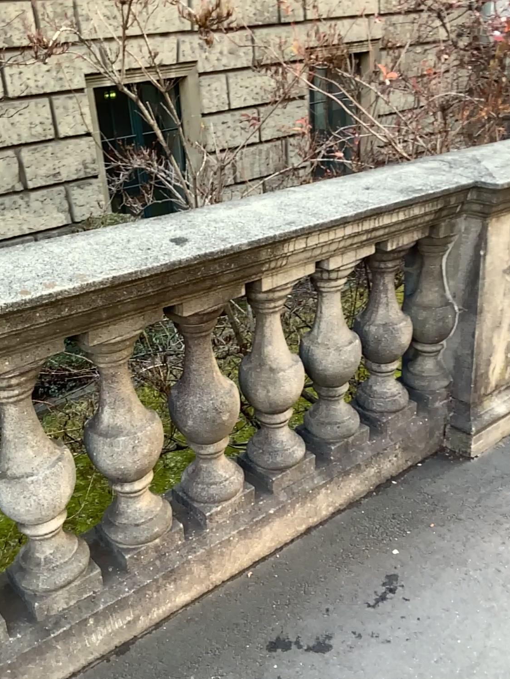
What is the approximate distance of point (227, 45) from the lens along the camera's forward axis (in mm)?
2657

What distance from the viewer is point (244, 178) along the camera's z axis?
2813 millimetres

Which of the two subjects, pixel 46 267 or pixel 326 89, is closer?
pixel 46 267

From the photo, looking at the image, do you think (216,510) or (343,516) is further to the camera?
(343,516)

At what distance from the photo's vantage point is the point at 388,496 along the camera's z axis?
2.50 m

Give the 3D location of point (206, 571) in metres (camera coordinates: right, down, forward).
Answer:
(-0.14, 0.67, 2.08)

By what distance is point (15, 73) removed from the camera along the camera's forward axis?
2.23 metres

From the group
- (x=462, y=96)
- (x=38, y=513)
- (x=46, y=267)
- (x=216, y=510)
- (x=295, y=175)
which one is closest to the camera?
(x=46, y=267)

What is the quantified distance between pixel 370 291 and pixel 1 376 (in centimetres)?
126

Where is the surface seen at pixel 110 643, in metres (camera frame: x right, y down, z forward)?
(-0.38, 0.79, 1.90)

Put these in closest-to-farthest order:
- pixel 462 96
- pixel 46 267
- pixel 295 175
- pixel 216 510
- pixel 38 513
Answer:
pixel 46 267, pixel 38 513, pixel 216 510, pixel 295 175, pixel 462 96

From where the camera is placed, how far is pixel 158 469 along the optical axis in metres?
2.53

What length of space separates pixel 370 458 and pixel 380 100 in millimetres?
1510

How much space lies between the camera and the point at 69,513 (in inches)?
72.6

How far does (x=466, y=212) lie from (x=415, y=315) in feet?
1.42

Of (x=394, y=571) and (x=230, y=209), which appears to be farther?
(x=394, y=571)

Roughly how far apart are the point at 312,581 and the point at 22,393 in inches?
40.5

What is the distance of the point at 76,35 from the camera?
2176mm

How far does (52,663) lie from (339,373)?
1.16 metres

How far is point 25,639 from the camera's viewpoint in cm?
175

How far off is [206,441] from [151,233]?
0.65 meters

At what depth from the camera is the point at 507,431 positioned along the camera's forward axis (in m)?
2.78

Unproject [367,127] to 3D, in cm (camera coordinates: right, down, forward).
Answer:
(45, -85, 290)
